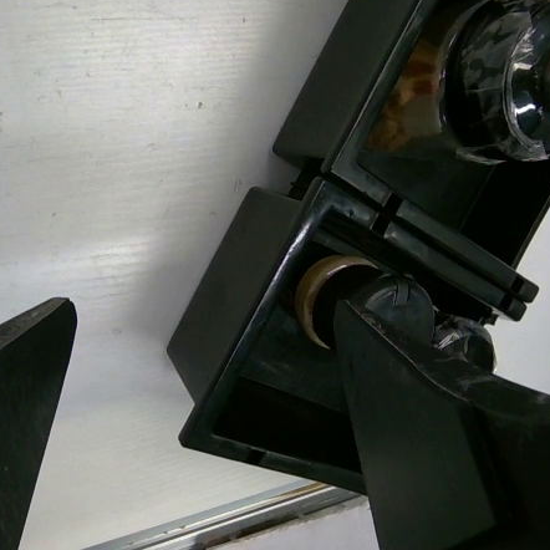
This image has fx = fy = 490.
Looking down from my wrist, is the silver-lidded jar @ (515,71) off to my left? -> no
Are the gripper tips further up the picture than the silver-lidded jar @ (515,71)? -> no
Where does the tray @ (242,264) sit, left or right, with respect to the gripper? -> right
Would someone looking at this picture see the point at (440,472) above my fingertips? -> no
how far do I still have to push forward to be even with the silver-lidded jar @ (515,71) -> about 6.8 centimeters
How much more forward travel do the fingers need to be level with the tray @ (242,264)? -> about 5.7 centimeters
